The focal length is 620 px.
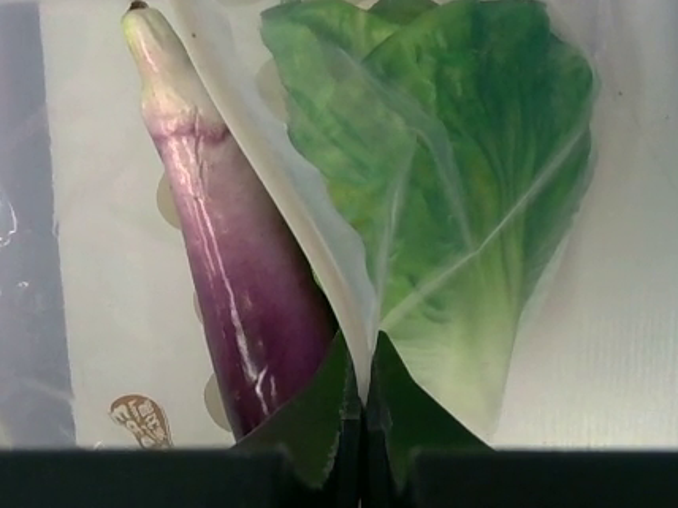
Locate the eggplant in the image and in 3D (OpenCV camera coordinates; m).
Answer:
[230, 271], at (-0.032, 0.005, 0.187)

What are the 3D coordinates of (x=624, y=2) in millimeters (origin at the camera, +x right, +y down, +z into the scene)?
(131, -116, 278)

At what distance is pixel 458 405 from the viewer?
0.217 meters

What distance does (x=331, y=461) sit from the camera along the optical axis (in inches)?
2.89

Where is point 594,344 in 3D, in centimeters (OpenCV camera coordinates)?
(12.8, 4.5, 30.2)

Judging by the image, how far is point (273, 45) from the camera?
189 millimetres

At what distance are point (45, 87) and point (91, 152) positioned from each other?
104mm

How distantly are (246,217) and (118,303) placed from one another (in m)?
0.458

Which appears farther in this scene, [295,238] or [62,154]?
[62,154]

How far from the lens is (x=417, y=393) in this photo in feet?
0.328

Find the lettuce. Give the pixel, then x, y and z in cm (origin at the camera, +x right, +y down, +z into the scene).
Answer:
(452, 193), at (3.6, -1.9, 19.4)

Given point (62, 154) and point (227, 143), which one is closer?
point (227, 143)

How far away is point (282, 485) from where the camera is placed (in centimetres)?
3.8

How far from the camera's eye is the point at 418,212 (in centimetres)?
19.0

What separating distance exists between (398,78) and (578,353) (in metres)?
0.190

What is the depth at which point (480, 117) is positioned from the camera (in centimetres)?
19.4

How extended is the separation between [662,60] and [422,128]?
152 mm

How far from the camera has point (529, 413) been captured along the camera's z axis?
32.9 cm

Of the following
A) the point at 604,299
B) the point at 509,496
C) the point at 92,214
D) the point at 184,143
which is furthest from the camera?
the point at 92,214
